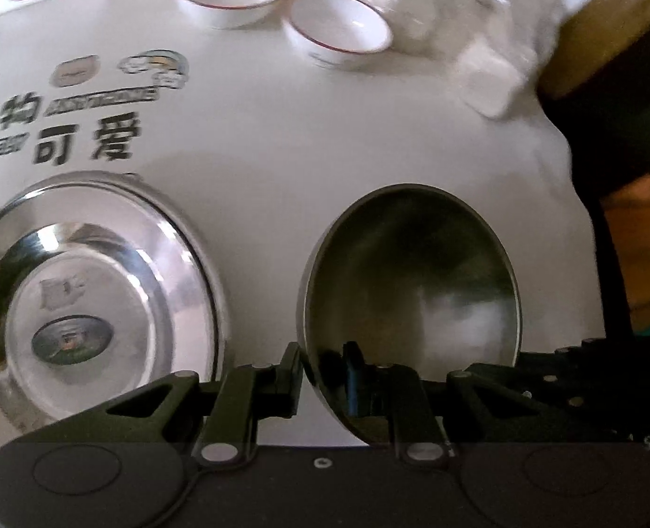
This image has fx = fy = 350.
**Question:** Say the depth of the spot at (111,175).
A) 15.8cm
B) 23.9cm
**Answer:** A

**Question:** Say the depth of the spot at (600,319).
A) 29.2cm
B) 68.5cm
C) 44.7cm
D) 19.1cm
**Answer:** A

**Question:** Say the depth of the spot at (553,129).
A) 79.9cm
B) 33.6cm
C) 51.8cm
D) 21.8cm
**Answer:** B

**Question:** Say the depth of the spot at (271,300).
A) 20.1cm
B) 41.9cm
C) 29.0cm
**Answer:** A

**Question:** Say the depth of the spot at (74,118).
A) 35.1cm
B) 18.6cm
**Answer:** B

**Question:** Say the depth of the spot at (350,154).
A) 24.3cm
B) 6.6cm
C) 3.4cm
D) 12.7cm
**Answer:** A

